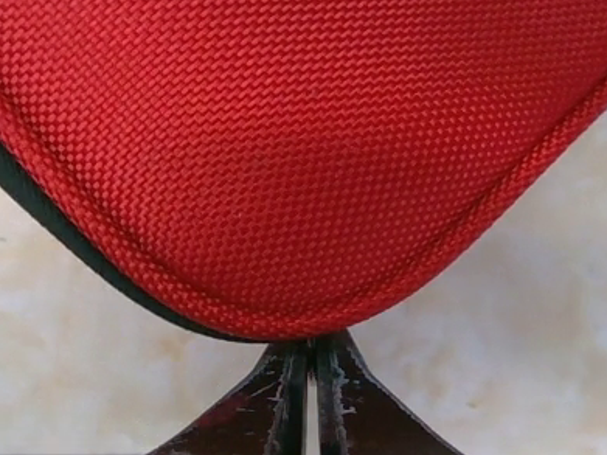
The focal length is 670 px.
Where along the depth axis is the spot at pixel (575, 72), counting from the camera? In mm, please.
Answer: 118 mm
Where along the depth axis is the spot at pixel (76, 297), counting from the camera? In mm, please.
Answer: 205 mm
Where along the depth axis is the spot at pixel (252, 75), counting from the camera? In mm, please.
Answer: 106 mm
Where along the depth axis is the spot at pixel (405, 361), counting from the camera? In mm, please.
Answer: 228 mm
